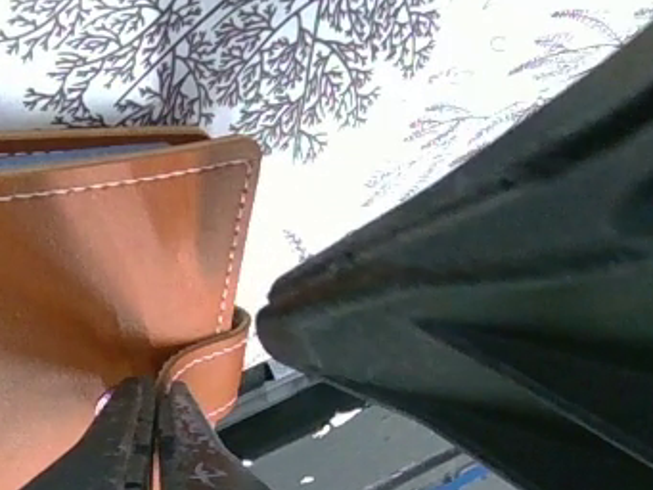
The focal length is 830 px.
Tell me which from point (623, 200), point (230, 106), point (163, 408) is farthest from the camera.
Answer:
point (230, 106)

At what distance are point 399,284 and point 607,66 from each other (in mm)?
34

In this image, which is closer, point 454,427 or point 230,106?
point 454,427

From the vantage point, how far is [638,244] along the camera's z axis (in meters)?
0.076

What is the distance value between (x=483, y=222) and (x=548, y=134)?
1.2cm

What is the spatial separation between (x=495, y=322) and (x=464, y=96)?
8.7cm

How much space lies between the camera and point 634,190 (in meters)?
0.081

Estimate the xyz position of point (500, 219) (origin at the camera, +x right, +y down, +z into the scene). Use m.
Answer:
(0.019, -0.003, 0.097)

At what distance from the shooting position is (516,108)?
0.643ft

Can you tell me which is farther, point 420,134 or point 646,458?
point 420,134

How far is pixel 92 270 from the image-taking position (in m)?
0.132

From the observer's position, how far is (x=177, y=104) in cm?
14.5

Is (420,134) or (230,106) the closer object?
(230,106)

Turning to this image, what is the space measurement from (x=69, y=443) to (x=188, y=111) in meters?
0.065

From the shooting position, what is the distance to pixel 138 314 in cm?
14.4

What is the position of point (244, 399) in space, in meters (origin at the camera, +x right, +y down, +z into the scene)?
(-0.021, 0.039, 0.205)

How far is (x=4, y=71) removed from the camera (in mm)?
123

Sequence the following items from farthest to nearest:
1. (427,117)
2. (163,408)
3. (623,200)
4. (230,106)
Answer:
(427,117), (230,106), (163,408), (623,200)

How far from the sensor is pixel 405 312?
0.114 meters

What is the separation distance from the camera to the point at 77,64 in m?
0.130

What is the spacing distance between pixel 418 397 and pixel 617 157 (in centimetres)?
5.4

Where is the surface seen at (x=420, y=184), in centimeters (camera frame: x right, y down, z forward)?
(2.0, -1.3, 19.3)

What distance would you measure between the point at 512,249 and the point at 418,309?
22mm
